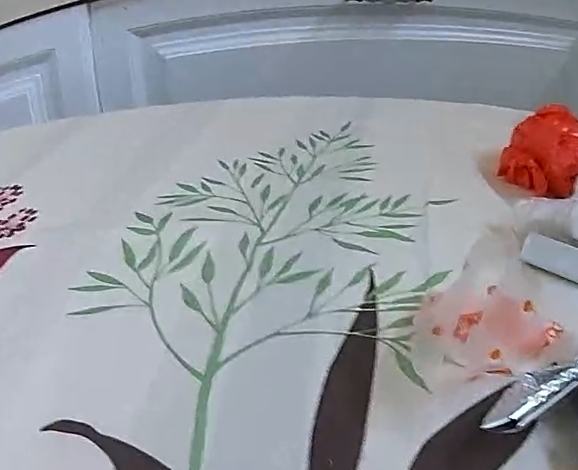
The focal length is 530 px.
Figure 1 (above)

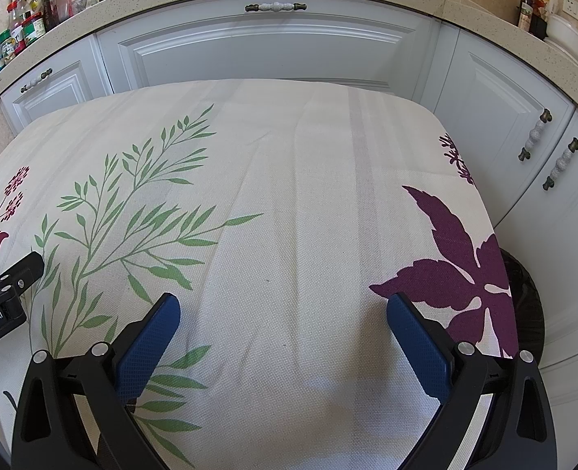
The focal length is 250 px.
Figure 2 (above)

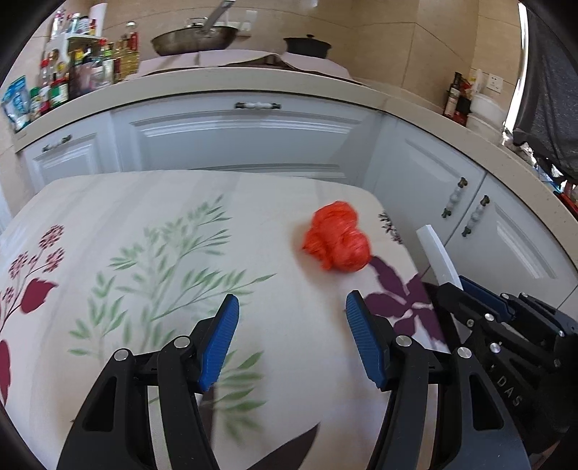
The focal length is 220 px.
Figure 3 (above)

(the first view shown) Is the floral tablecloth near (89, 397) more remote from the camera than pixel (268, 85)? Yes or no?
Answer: No.
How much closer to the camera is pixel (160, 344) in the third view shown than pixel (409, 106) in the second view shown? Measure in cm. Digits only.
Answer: 9.8
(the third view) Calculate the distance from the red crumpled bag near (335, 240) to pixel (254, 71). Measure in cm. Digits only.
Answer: 46.4
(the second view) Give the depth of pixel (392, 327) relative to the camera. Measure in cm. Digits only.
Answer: 10.2
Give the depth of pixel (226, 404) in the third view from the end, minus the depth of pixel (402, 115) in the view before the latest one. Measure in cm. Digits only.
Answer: -3.9
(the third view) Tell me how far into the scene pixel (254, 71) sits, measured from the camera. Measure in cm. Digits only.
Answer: 40.1
